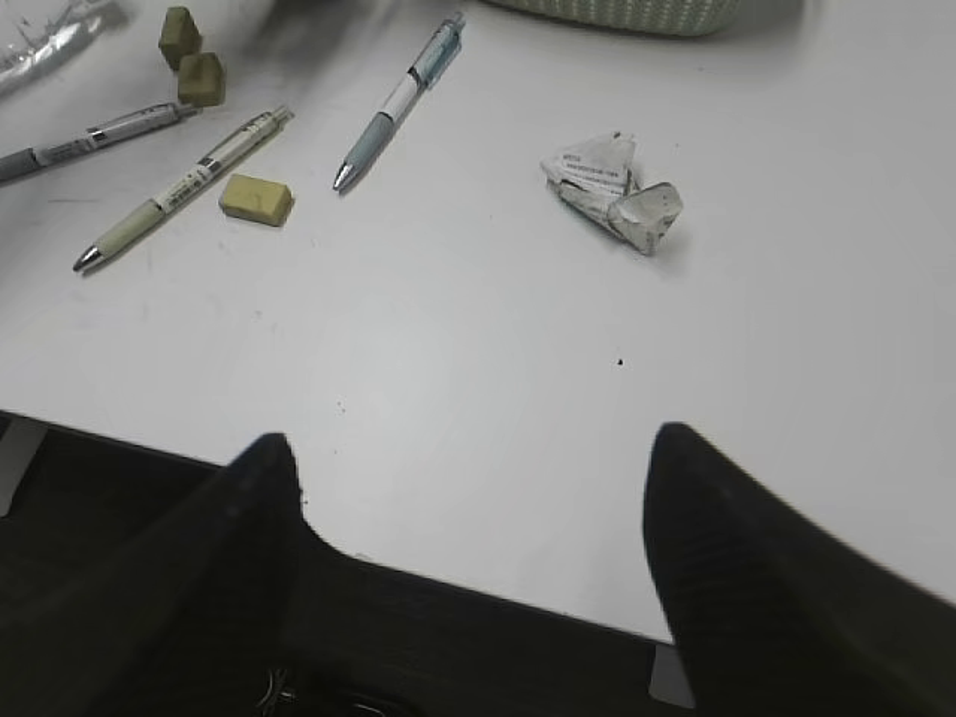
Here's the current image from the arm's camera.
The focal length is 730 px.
To measure how far the eraser at (257, 200) is from the gripper, holding the tape's zero end at the eraser at (257, 200), which way would the tape run as seen from the camera, right or left? right
Of the gripper's right or left sides in the wrist camera view, which one has the pen at (257, 130)? left
